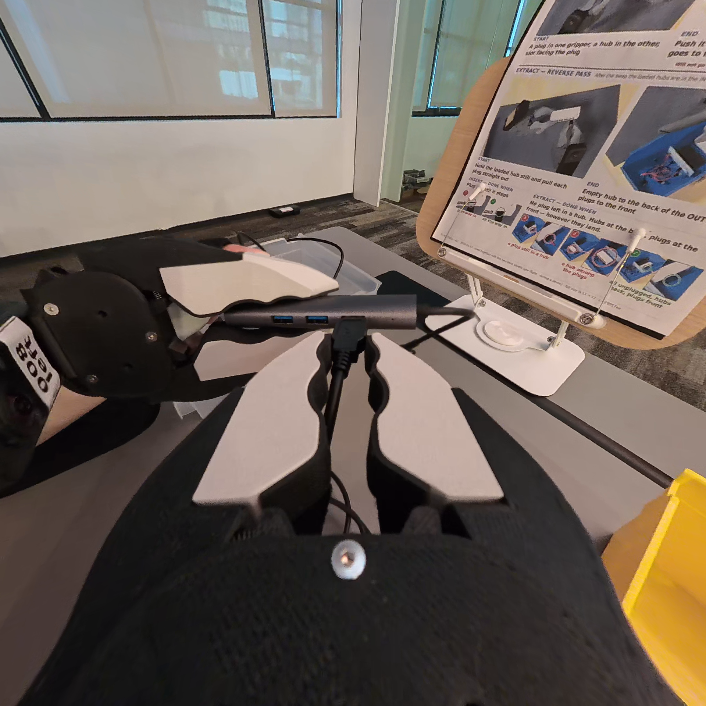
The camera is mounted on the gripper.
Query: Say whether point column 135, row 227 sits closer to the lens than point column 128, row 517 does. (yes/no)
Result: no
Query: Q: distance between point column 160, row 76 and point column 234, row 23?
Result: I get 66.7 centimetres.
Query: Find which of point column 160, row 76 and point column 426, row 348 lies farther from the camera.
Result: Point column 160, row 76, it's more distant.
Query: How far back from the lens is point column 419, row 318?
Result: 53.3 centimetres.
Query: Compute the depth of point column 234, row 23 in camera coordinates.
Result: It's roughly 211.7 centimetres from the lens.
Query: I'd like the distance from the camera to point column 665, row 438.
Result: Roughly 37.4 centimetres.
Query: I'm wondering how far point column 426, row 348 is from point column 419, row 318.
Result: 8.0 centimetres or so.
